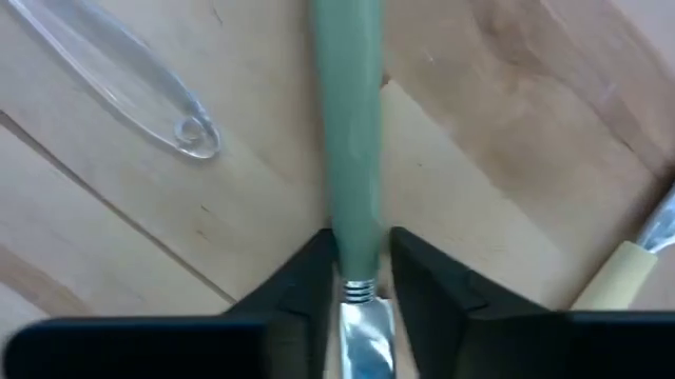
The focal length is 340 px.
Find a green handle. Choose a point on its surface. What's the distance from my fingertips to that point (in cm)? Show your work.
Where the fingertips would meet: pixel (368, 245), depth ≈ 10.9 cm
Green handle: pixel (348, 19), depth ≈ 6.9 cm
Forward = object depth - fingertip depth = 6.9 - 10.9 = -4.0 cm
Right of the fingertips ≈ -0.8 cm
Down from the fingertips ≈ -5.2 cm
Total distance = √(forward² + right² + down²) = √((-4.0)² + (-0.8)² + (-5.2)²) = 6.6 cm
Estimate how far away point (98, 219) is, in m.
0.083
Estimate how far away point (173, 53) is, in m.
0.076
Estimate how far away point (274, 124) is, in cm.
8.1
